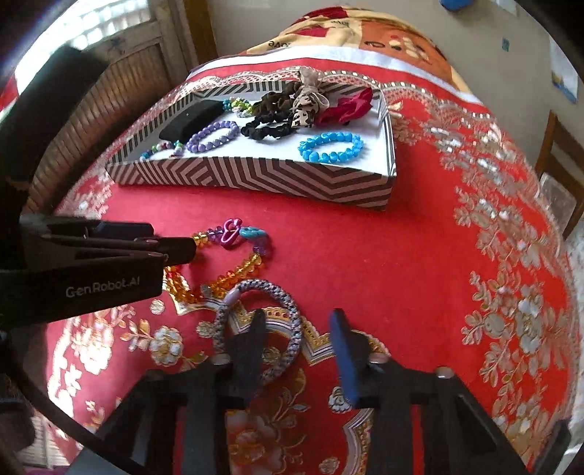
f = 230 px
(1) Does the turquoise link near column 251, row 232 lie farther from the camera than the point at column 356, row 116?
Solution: no
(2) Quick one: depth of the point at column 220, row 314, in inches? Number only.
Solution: 5.0
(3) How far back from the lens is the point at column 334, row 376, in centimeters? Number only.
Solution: 10.6
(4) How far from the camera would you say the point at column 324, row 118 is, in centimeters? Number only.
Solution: 23.5
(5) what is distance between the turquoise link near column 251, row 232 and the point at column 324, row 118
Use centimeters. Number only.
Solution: 17.1
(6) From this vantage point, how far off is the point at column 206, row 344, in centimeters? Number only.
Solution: 12.1
